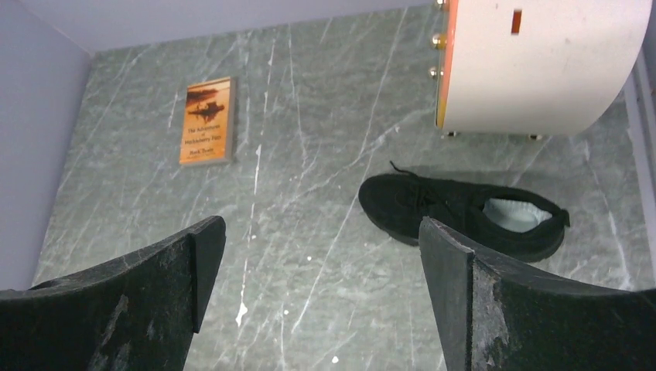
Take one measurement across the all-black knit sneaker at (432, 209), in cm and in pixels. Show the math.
Actual size ~ 27.2 cm
Opposite edges: (358, 195), (563, 236)
Size in pixels = sqrt((563 - 358)**2 + (236 - 195)**2) = 209 px
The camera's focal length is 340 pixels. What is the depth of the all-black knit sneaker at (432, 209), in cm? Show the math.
Distance from the camera = focal length * actual size / size in pixels = 340 * 27.2 / 209 = 44.2 cm
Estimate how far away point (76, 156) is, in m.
0.77
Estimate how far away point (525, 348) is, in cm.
6.7
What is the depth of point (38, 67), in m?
0.75
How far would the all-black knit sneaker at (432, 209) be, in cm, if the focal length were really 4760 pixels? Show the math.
Distance from the camera = focal length * actual size / size in pixels = 4760 * 27.2 / 209 = 619.5 cm
